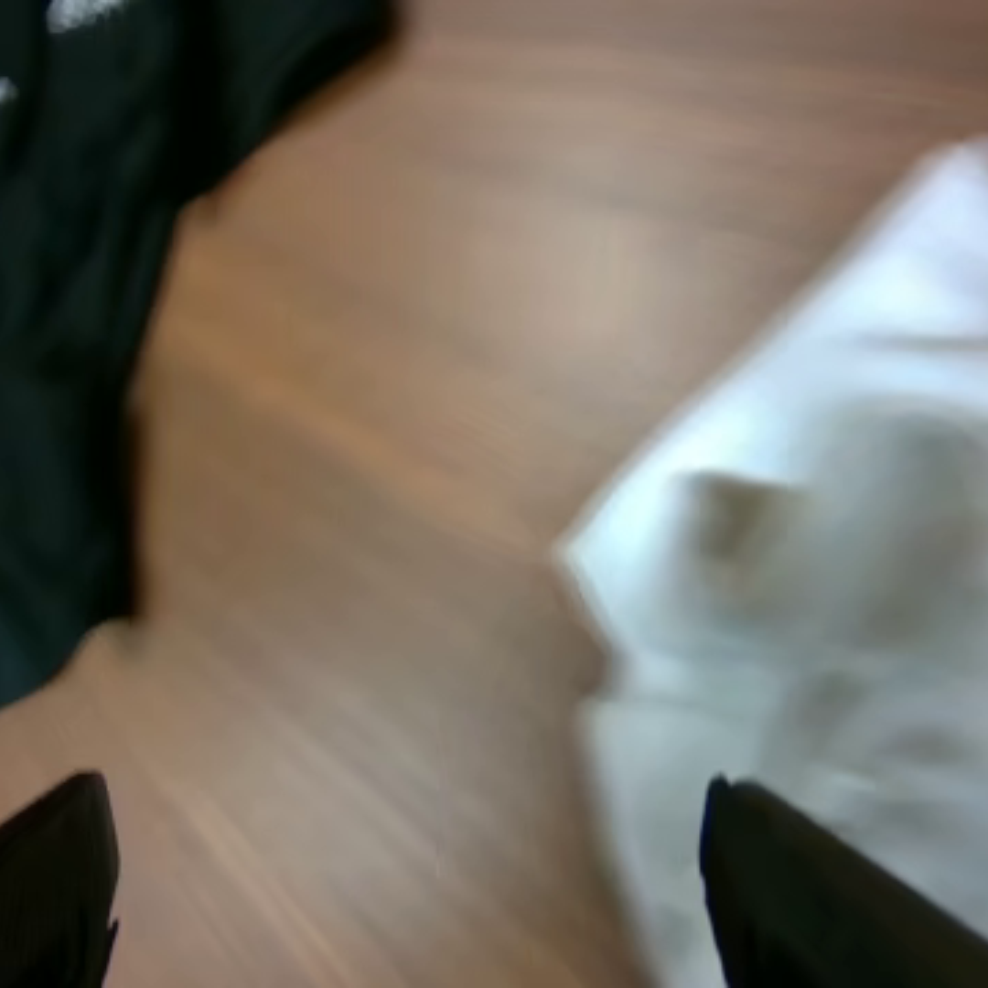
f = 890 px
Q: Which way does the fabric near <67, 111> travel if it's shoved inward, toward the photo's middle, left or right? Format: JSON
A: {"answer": "right"}
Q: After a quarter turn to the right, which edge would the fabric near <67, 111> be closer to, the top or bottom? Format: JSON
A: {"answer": "top"}
